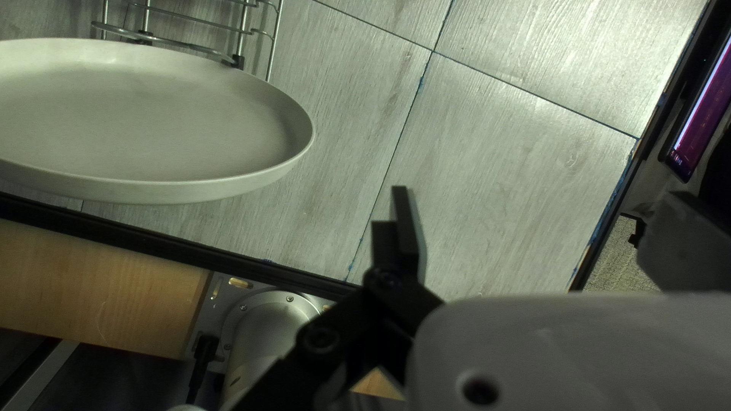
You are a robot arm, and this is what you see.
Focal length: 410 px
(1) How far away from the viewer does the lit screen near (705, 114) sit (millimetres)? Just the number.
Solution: 532
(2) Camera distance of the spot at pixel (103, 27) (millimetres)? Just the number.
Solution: 395
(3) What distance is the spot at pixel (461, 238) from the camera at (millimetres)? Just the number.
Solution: 532
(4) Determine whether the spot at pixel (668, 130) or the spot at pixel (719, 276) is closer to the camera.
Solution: spot at pixel (719, 276)
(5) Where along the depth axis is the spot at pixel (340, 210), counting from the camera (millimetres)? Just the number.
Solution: 496
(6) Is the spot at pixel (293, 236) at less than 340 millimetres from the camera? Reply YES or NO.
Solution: NO
